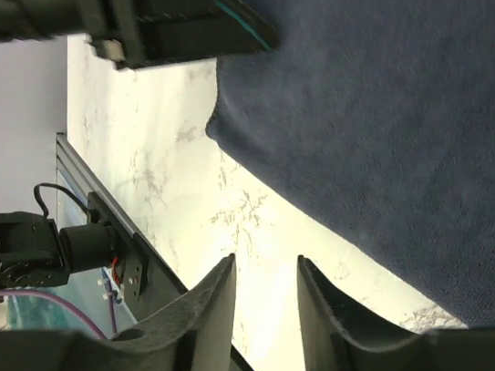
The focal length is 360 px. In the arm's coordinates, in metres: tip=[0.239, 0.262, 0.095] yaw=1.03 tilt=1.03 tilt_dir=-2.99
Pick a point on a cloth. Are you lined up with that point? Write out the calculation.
Cloth: at (402, 117)
Spot straight below the gripper: (361, 240)
Error right in the picture ≈ 0.021 m
Error up in the picture ≈ 0.065 m
Picture right, in the arm's axes = (cos(yaw), sin(yaw)) = (cos(1.03), sin(1.03)) = (0.515, 0.857)
Picture up, in the arm's axes = (-sin(yaw), cos(yaw)) = (-0.857, 0.515)
Move = error right · picture right + error up · picture up = 0.021 · (0.515, 0.857) + 0.065 · (-0.857, 0.515) = (-0.045, 0.051) m
New position = tip + move = (0.239, 0.262) + (-0.045, 0.051) = (0.194, 0.313) m
Length of the move = √((-0.045)² + 0.051²) = 0.068 m
Lined up (within 0.02 m)? 0.068 ≥ 0.02, so no
